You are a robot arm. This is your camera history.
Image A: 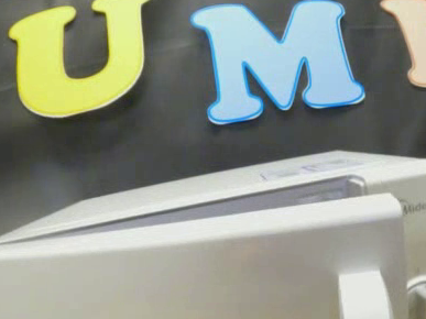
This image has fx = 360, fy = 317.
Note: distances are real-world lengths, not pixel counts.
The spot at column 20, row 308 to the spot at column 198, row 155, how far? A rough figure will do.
0.56 meters
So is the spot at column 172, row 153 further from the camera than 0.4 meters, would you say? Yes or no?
Yes
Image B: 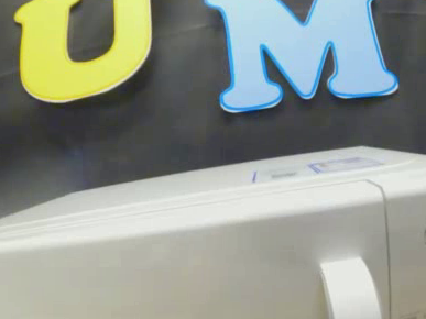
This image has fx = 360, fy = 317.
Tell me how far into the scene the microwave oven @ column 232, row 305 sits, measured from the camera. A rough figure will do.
0.16 meters
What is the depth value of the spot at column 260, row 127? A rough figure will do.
0.66 meters
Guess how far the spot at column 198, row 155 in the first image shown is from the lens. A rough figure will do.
0.73 meters
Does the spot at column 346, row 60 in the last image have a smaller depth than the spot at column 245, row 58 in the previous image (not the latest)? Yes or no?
Yes
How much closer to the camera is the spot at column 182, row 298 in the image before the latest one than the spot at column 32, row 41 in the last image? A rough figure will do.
0.52 meters
